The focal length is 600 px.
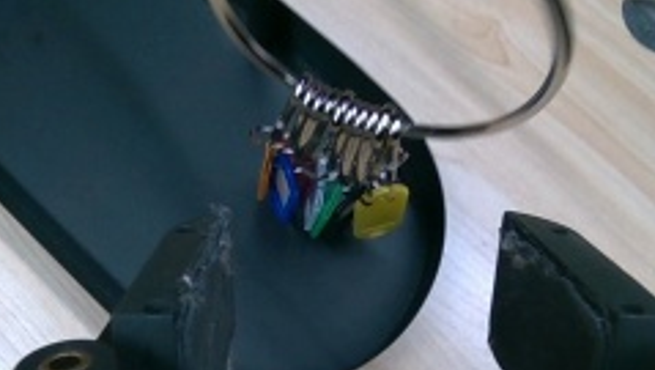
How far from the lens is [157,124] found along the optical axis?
29.7 cm

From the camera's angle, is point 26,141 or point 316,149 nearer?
point 316,149

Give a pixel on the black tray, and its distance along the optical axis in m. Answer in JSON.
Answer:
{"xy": [9, 75], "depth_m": 0.300}

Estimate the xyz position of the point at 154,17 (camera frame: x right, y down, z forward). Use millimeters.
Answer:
(-90, -86, 316)

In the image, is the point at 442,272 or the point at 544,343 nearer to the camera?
the point at 544,343

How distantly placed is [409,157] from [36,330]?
0.19 metres

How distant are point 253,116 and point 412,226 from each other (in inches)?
3.77

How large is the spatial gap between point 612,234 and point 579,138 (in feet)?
0.17

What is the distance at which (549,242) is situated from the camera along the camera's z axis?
0.289 feet

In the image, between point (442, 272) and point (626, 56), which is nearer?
point (442, 272)

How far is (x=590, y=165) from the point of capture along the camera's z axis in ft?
1.02

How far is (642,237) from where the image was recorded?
30.0cm

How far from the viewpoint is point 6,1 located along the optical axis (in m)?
0.31

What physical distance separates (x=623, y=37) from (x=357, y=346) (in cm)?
22.8

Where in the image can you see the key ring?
[385,26]

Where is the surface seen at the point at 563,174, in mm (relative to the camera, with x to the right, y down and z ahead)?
(121, -5, 309)

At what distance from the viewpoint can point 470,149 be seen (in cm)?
31.0

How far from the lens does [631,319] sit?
0.227 feet

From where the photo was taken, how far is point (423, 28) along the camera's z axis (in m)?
0.33
